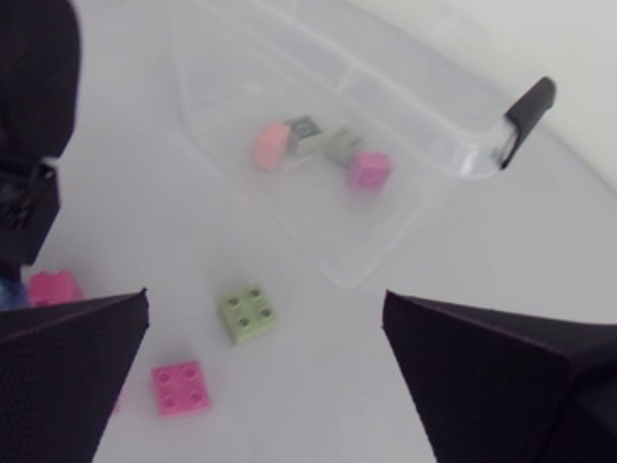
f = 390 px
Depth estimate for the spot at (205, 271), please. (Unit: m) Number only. 0.281
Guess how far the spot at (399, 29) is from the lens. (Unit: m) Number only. 0.302
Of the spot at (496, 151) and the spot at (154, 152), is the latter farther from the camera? yes
